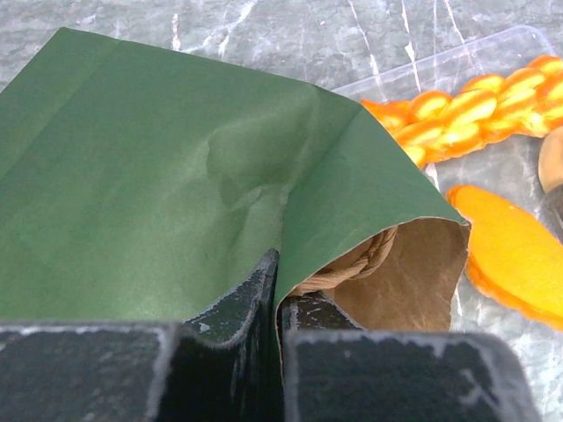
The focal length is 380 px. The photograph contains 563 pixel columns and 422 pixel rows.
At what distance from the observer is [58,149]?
10.93 inches

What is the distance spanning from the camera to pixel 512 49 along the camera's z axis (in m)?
0.371

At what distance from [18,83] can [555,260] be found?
43.9 cm

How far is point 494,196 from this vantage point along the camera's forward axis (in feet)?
0.970

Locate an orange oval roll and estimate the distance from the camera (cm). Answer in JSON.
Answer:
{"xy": [521, 258], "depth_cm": 26.9}

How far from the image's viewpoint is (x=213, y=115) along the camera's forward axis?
0.261 meters

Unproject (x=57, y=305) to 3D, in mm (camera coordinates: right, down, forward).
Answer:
(-138, 58, 239)

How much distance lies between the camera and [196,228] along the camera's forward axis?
244 millimetres

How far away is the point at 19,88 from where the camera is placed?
0.312 m

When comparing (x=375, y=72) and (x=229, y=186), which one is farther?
(x=375, y=72)

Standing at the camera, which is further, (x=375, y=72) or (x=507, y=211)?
(x=375, y=72)

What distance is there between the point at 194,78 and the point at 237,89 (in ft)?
0.134

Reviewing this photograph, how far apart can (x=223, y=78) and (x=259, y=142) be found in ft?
0.233

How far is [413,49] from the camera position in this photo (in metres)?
0.365

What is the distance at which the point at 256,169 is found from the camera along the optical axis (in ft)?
0.808

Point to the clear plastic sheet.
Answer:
(455, 61)

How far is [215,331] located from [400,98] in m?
0.329

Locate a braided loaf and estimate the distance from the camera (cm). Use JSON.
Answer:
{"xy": [482, 105], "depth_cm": 31.8}

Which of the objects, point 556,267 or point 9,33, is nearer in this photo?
point 556,267

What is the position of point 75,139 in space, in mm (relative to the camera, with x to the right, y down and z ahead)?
(-148, -52, 279)
